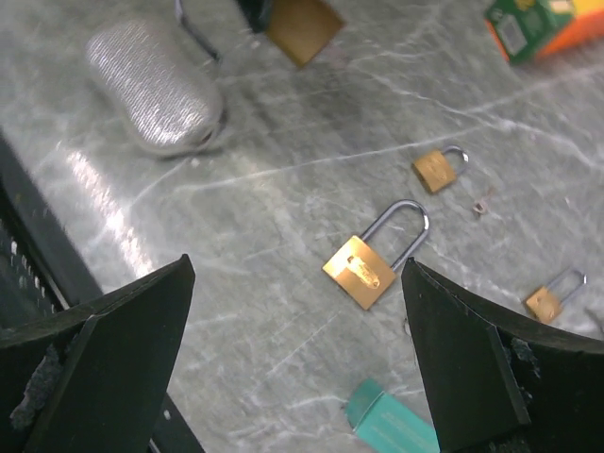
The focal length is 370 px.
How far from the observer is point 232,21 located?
1.284 feet

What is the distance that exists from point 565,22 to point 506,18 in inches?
2.36

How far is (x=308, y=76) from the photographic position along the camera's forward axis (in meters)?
0.39

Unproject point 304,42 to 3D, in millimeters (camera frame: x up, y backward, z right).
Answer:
(133, -270, -3)

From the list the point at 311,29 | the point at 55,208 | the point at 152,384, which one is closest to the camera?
the point at 152,384

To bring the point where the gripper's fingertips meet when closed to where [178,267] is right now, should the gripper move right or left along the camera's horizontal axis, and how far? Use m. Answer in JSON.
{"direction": "left", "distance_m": 0.043}

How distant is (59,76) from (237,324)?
0.983 ft

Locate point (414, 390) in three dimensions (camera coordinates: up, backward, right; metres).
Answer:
(-0.154, -0.342, 0.098)

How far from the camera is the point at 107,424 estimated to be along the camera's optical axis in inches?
3.50

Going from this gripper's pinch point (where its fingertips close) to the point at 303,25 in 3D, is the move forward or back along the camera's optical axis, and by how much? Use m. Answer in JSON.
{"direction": "forward", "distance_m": 0.122}

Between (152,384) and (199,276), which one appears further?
(199,276)

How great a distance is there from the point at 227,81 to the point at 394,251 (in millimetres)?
240

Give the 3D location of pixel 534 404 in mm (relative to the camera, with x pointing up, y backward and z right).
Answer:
(-31, -62, 38)

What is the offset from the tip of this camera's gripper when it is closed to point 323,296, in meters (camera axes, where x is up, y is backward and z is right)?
(-0.049, -0.200, 0.019)

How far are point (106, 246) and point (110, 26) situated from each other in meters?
0.21

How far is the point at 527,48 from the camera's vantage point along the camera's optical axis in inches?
15.13

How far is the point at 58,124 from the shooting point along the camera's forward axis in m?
0.36

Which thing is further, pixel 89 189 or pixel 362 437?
pixel 89 189

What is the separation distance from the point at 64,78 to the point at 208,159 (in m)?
0.17

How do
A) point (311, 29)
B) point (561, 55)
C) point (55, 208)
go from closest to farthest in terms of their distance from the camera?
point (311, 29)
point (55, 208)
point (561, 55)

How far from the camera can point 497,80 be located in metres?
0.41

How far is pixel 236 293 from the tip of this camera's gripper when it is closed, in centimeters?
20.8

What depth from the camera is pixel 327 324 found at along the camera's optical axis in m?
0.35

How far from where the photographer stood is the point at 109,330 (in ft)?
0.29

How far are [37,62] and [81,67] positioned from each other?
0.04 meters

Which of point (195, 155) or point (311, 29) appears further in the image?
point (195, 155)

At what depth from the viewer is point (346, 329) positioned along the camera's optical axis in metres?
0.35
